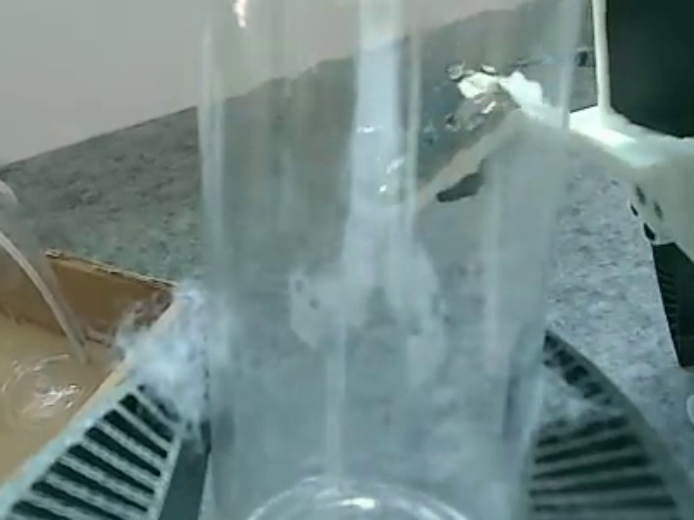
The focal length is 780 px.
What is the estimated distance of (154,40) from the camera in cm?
42.5

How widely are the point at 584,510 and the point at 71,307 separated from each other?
0.242 m

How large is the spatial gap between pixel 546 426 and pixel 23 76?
38.7 centimetres

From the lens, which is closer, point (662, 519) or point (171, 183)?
point (662, 519)

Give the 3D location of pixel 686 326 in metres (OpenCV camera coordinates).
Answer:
(0.100, 0.019, 0.246)

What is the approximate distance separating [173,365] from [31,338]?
22.3cm

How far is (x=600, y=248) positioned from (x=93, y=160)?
0.876 ft

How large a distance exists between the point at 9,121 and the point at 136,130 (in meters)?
0.071

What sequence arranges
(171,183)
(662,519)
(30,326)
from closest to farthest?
(662,519)
(30,326)
(171,183)

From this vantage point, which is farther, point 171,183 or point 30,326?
point 171,183

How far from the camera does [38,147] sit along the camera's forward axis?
0.434 meters

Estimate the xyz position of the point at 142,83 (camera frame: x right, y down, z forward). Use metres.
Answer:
(-0.118, -0.102, 0.436)

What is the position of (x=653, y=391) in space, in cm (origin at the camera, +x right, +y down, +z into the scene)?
(9.4, 4.1, 25.5)

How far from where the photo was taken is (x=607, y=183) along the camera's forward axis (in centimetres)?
34.1

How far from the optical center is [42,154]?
435mm

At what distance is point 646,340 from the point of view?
272 millimetres

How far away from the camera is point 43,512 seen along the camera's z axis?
90 millimetres

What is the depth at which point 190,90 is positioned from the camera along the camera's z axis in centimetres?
44.8

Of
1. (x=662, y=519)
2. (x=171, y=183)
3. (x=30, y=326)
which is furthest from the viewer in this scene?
(x=171, y=183)

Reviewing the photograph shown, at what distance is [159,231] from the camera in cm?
35.9

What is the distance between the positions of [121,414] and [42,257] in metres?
0.187

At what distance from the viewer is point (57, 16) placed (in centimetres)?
40.0
